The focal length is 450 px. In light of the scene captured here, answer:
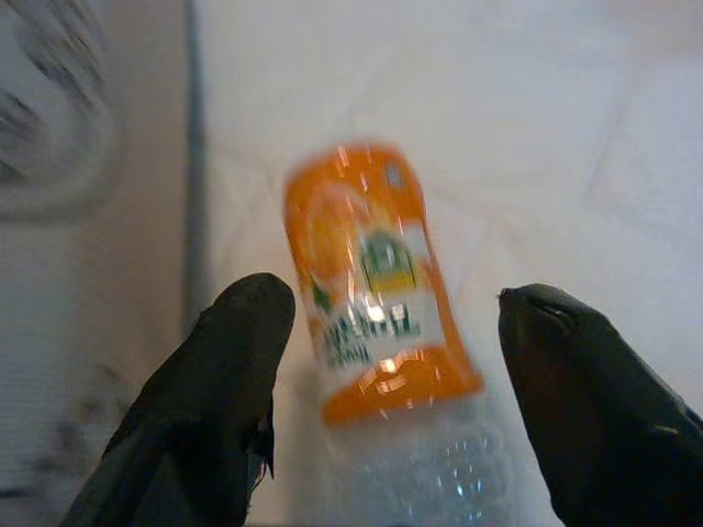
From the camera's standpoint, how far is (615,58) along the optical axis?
233mm

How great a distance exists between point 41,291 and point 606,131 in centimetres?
23.4

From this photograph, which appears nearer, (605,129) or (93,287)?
(93,287)

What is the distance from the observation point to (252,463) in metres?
0.07

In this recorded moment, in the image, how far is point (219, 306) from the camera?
0.09m

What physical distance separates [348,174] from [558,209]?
0.335 feet

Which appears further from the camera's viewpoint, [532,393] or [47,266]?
[47,266]

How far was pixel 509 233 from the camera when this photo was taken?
20.6cm

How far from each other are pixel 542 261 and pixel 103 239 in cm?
16.8

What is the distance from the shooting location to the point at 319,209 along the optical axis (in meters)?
0.17

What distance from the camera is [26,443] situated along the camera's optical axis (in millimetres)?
91

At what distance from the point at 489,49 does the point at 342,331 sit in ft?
0.65

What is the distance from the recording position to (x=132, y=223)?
5.79 inches

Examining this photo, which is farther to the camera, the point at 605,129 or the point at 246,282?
the point at 605,129

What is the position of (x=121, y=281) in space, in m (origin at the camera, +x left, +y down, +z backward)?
(0.070, 0.005, -0.134)

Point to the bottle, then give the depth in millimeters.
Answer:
(379,329), 143 millimeters

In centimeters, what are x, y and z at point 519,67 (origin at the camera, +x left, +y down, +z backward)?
(-8.8, -10.8, -24.5)

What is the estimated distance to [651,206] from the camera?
7.72 inches
